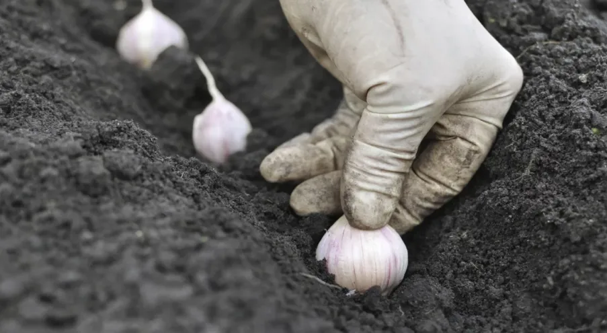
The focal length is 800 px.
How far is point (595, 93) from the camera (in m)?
0.29
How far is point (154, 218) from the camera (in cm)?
24.7
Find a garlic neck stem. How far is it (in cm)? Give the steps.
Location: (209, 80)
Endpoints: (197, 56), (219, 99)
Size in the image = sqrt((219 - 197)^2 + (99 - 56)^2) = 48 px
True size ≈ 2.2 cm
Depth = focal length * true size / size in the image = 800 * 2.2 / 48 = 36.7 cm
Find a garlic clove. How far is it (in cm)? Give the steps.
Location: (218, 124)
Endpoints: (198, 56), (225, 160)
Size in the image = sqrt((225 - 198)^2 + (160 - 56)^2) = 107 px
True size ≈ 4.6 cm
Depth = focal length * true size / size in the image = 800 * 4.6 / 107 = 34.4 cm
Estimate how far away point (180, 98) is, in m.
0.39
